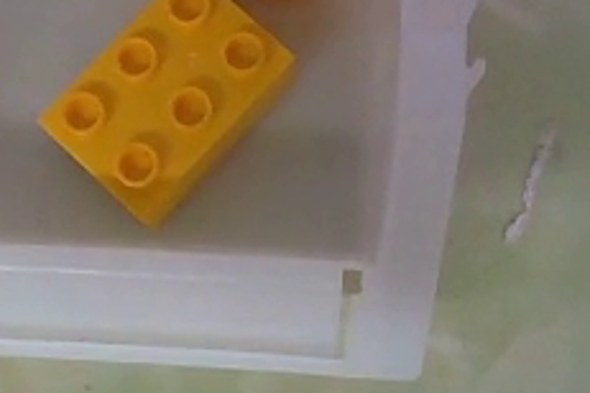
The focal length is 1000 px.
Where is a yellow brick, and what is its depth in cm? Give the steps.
Location: (169, 93)
Edge pixels: (95, 176), (250, 13)
Apparent span = √((250 − 95)² + (176 − 13)²) = 225 px
Actual span ≈ 4.8 cm
Distance = focal length × actual span / apparent span = 1000 × 4.8 / 225 = 21.3 cm
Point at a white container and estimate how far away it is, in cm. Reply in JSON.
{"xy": [118, 302], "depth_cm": 18.7}
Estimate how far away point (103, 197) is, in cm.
23.0
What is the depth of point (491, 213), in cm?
22.4
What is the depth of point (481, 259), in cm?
22.2
